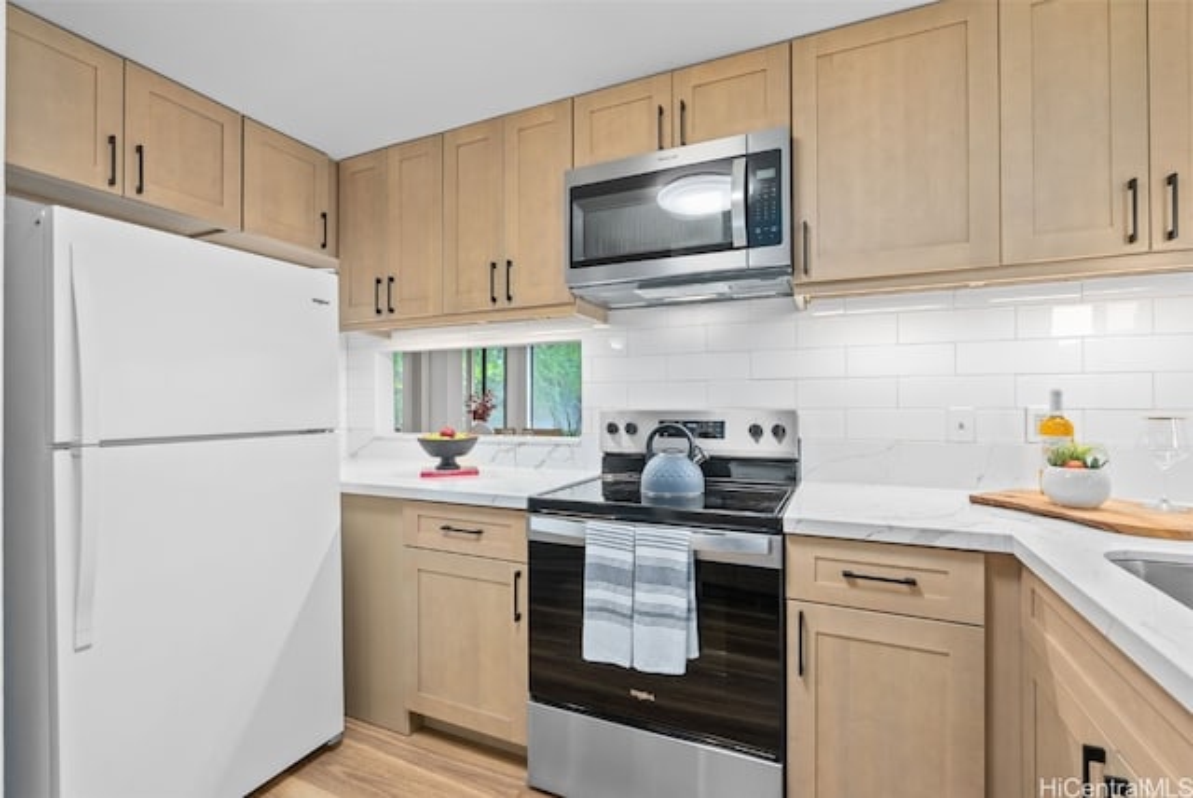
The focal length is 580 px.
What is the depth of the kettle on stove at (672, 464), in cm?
177.4
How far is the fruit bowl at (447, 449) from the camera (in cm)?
242.4
